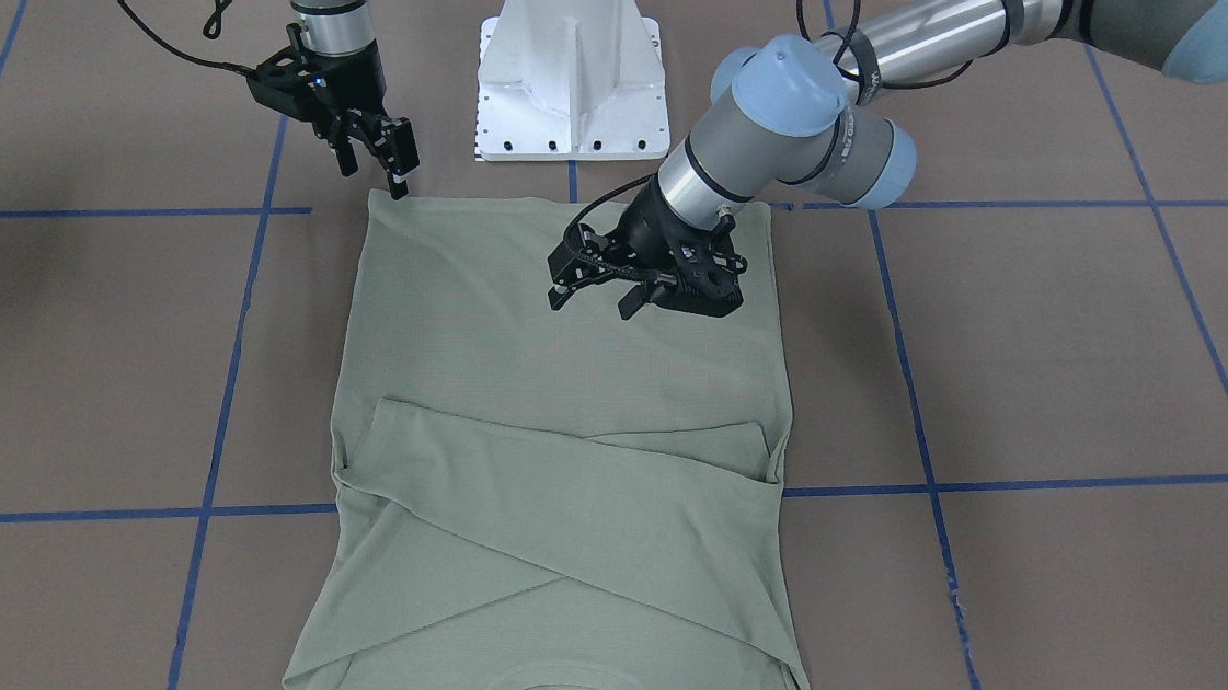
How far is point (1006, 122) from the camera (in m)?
1.11
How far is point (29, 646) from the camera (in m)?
0.75
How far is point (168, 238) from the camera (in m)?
0.96
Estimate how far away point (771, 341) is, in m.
0.92
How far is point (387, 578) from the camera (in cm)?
78.4
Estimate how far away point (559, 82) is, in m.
0.99
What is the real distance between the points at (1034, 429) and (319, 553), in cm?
81.8
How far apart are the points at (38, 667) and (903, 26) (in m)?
1.04
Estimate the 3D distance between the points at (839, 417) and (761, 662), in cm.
29.8
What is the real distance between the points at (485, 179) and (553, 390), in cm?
33.1
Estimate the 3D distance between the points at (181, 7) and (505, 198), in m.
0.60
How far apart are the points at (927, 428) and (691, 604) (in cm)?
35.2
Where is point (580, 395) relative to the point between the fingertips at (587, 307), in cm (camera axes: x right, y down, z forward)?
-1.5, 9.1, 10.4
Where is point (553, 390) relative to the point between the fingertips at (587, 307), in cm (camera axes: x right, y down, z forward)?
-4.5, 8.5, 10.3
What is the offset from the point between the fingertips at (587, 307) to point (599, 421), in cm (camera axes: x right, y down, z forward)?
0.9, 12.0, 9.4
